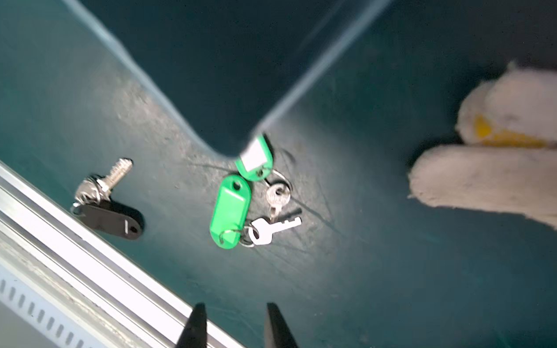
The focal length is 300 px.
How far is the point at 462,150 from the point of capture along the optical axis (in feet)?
0.543

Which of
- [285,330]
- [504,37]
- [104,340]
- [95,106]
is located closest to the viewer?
[285,330]

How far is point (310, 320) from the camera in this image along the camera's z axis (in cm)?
21.3

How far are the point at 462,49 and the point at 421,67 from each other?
1.8 cm

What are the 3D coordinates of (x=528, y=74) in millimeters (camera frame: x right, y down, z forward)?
(107, -41, 150)

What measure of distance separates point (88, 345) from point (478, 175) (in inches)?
12.23

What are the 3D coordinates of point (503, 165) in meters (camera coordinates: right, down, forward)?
(0.105, -0.004, 0.163)

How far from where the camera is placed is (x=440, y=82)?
162 millimetres

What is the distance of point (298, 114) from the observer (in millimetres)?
172

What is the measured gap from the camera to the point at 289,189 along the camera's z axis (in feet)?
0.608

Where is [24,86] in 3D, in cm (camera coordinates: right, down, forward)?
(-17.8, -5.7, 17.8)

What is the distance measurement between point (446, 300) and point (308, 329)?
0.085 m

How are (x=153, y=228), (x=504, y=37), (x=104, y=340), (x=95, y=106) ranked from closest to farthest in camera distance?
(x=504, y=37), (x=95, y=106), (x=153, y=228), (x=104, y=340)

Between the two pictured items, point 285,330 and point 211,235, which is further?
point 211,235

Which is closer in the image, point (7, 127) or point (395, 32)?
point (395, 32)

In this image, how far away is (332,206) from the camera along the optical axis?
18.7cm

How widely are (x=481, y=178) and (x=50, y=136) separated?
0.869ft

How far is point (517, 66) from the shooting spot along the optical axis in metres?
0.158

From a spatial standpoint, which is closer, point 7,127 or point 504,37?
point 504,37

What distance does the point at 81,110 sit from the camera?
0.591ft

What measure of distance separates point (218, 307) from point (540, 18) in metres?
0.234

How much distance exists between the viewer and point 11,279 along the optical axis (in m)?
0.230

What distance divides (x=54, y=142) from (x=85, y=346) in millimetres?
175
